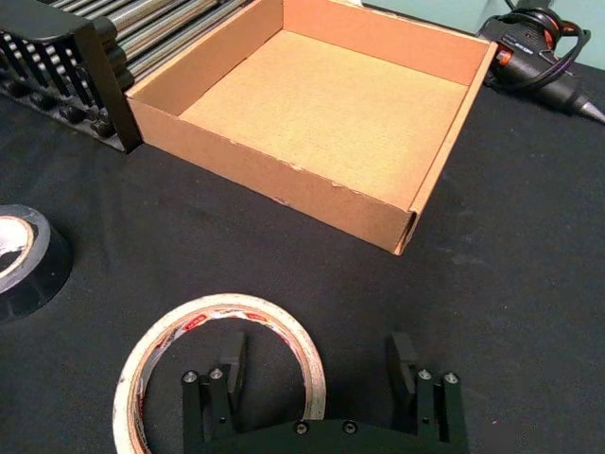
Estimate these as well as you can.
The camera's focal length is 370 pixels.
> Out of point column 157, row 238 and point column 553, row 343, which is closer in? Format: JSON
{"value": "point column 553, row 343"}
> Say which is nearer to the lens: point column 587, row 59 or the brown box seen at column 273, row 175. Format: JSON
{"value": "brown box seen at column 273, row 175"}
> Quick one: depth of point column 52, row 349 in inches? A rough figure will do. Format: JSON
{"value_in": 7}
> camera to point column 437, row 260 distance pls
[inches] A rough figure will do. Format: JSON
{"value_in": 8}
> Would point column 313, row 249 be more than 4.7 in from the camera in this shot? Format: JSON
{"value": true}
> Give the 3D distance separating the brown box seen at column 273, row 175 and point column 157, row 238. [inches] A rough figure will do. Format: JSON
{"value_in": 3}
